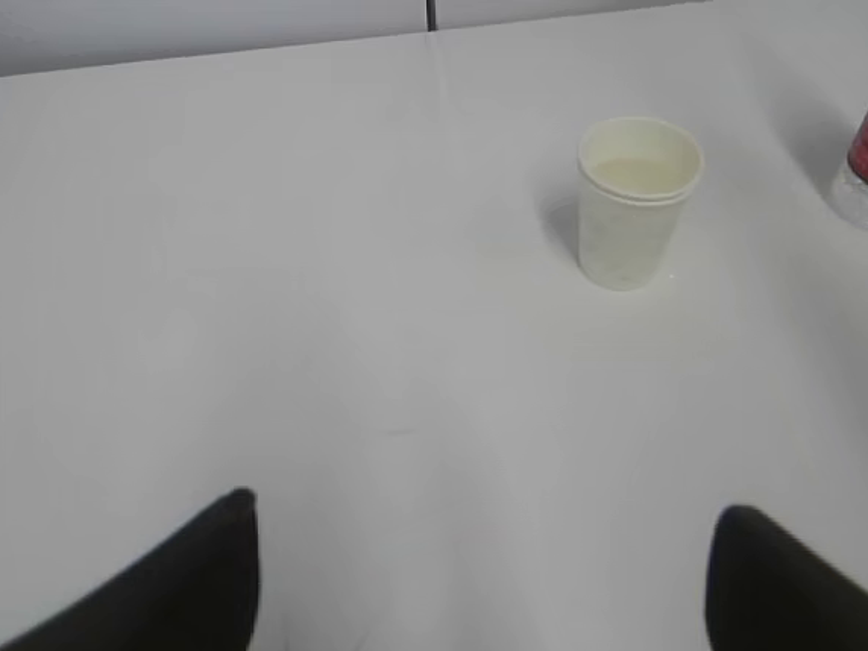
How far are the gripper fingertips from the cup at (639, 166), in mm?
About 359 millimetres.

